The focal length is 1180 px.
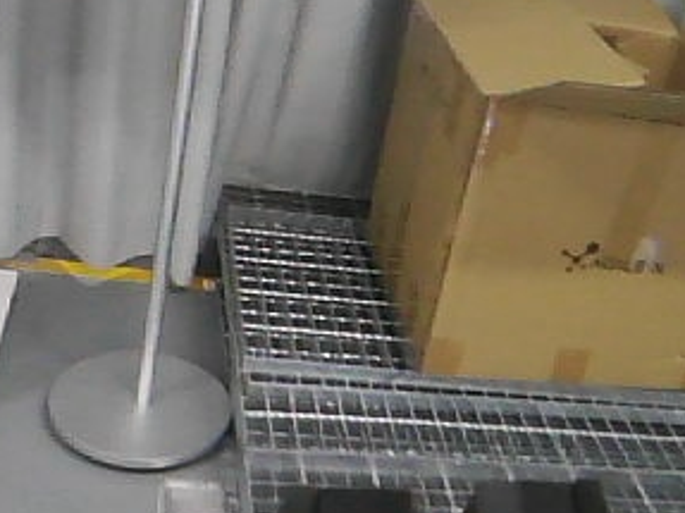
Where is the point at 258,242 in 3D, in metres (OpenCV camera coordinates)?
(-0.141, -0.024, 2.021)

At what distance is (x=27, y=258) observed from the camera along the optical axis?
85.07 inches

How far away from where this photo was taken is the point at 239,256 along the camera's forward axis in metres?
1.972

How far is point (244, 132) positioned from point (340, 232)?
0.283 metres

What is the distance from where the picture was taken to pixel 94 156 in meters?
2.074

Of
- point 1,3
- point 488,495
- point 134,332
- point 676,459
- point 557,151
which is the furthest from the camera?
point 134,332

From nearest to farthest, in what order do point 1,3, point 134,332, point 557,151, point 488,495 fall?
point 488,495, point 557,151, point 1,3, point 134,332

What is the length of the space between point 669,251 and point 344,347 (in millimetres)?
507

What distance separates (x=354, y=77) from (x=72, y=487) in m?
0.908

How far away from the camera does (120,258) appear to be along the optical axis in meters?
2.186

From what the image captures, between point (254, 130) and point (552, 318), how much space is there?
77.7 cm

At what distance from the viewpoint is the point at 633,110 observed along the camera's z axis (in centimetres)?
149.2

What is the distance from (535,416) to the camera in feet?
5.749

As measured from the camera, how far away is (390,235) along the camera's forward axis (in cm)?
192.9

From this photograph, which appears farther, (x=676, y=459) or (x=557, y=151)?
(x=676, y=459)

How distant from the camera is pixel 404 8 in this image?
211.8 cm

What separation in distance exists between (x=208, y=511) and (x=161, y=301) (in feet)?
1.007

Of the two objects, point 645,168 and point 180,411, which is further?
point 180,411

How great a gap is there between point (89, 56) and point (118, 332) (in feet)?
1.519

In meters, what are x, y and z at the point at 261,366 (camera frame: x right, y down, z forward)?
(-0.114, 0.156, 1.685)

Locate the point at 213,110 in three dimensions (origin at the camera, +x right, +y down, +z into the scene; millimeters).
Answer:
(-215, -245, 2008)

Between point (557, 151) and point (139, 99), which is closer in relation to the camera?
point (557, 151)

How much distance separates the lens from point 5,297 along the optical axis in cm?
201.2
